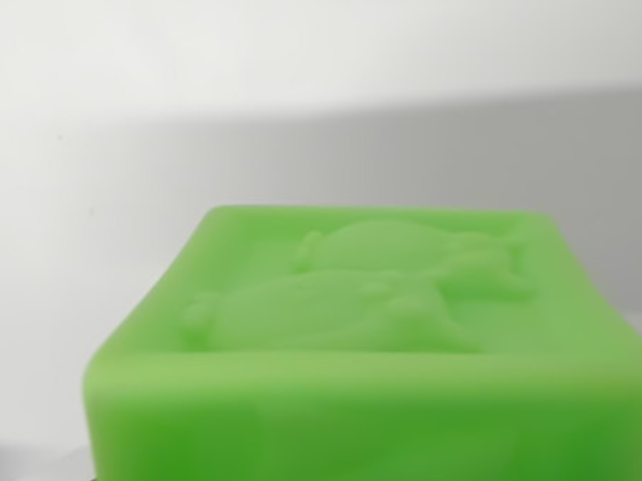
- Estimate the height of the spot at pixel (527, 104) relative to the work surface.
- Its height is 0 mm.
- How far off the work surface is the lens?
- The camera is at 175 mm.
